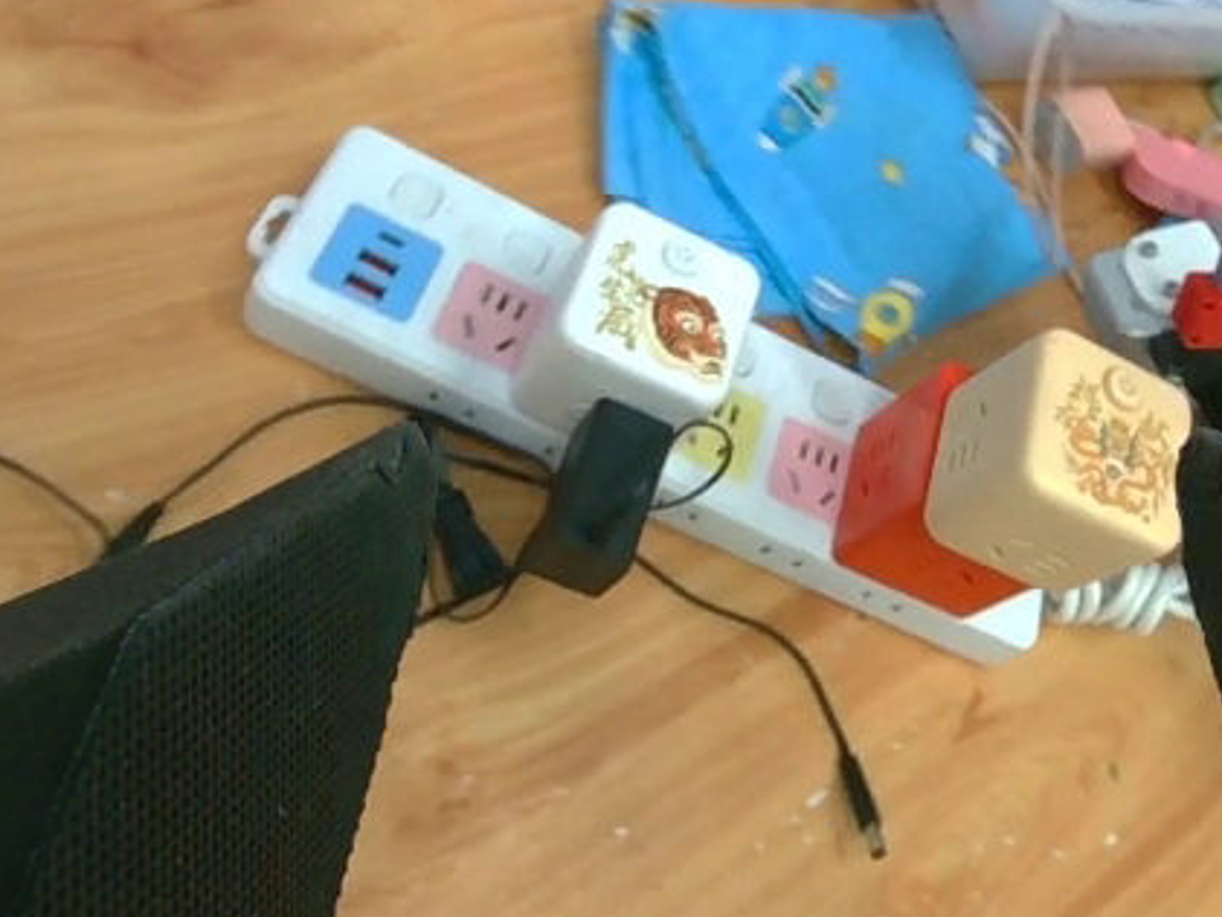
In the picture, does the path from the white power strip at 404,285 to the black plug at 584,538 go down or up?
=> down
The tiger cube at 645,323 is fixed in place; which horizontal direction should the white power strip be shifted to reach it?
=> right
Does the black plug measure under 6 cm across? True or false?
=> true
Which way does the black plug have to go in the picture to reach the tiger cube at 645,323? Up or down?
=> up
